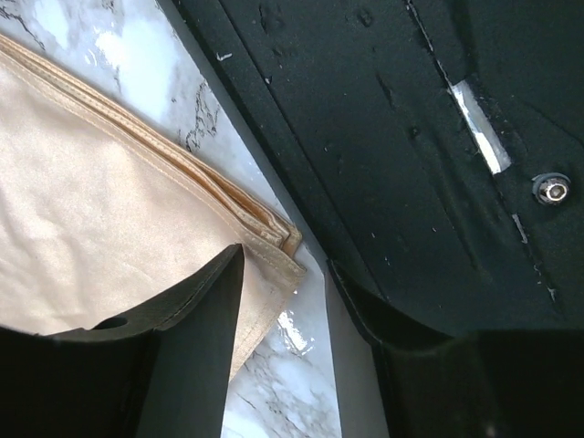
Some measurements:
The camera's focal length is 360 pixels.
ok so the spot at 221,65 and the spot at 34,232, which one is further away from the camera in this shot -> The spot at 34,232 lies farther out.
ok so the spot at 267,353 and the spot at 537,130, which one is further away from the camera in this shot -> The spot at 267,353 lies farther out.
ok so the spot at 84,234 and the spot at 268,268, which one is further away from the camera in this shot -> The spot at 84,234 lies farther out.
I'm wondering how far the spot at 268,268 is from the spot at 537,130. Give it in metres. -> It comes to 0.117 m.
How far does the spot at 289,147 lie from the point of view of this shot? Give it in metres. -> Depth: 0.150 m.
